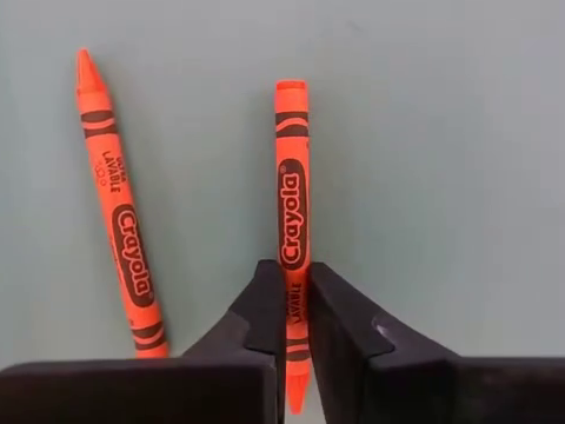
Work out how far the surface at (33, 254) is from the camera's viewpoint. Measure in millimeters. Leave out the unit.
104

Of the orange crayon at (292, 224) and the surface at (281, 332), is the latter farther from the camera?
no

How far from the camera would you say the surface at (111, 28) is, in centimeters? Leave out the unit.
9.6

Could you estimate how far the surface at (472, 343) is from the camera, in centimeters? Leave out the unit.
10.9

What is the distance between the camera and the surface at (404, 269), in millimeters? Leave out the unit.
106

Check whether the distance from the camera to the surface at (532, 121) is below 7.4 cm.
no

